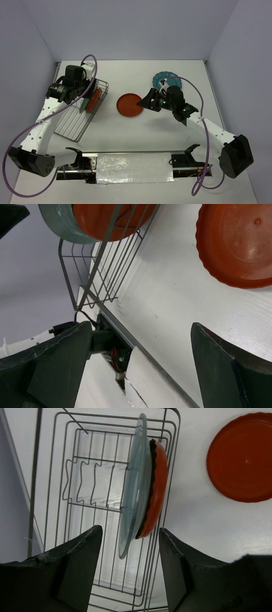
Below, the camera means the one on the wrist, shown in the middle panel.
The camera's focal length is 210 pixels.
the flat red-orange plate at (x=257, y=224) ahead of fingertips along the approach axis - 16.4 centimetres
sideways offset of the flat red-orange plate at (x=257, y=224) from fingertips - 14.2 centimetres right
